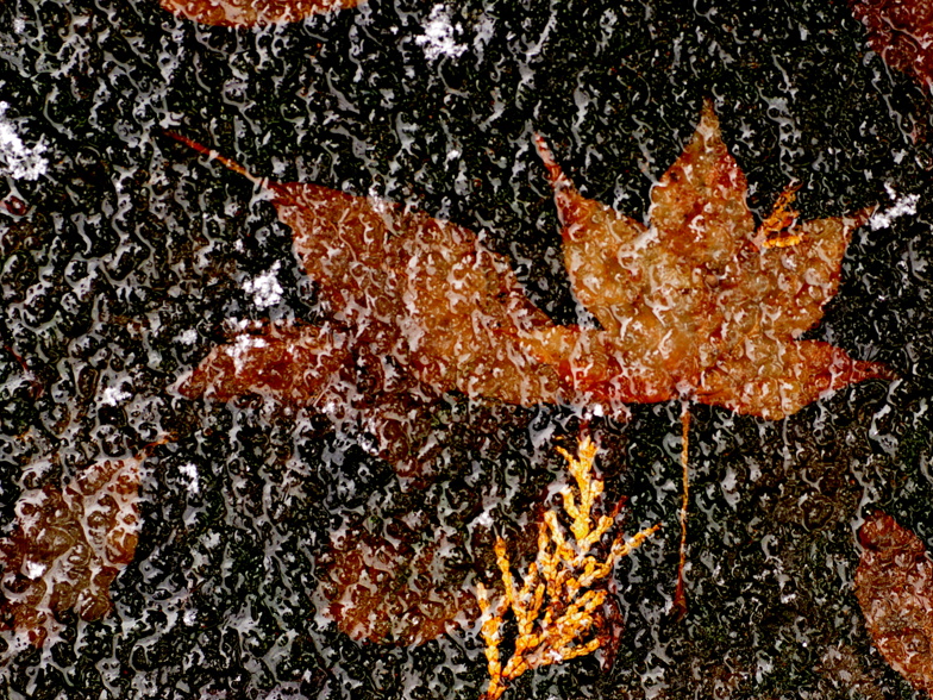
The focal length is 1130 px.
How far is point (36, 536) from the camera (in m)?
0.188
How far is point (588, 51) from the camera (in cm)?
19.8
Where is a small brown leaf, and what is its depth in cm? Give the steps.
Location: (395, 305)
Endpoints: (168, 133), (563, 386)
Span in the image = sqrt((563 - 168)^2 + (386 - 133)^2) = 469 px
Actual span: about 8.0 cm
Distance = focal length * actual span / span in the image = 1130 * 8.0 / 469 = 19.3 cm
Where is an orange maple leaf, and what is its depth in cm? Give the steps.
Location: (699, 294)
Endpoints: (567, 261), (884, 370)
Span in the image = sqrt((884 - 567)^2 + (370 - 261)^2) = 335 px
Actual span: about 5.8 cm
Distance = focal length * actual span / span in the image = 1130 * 5.8 / 335 = 19.6 cm
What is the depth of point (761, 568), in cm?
19.8
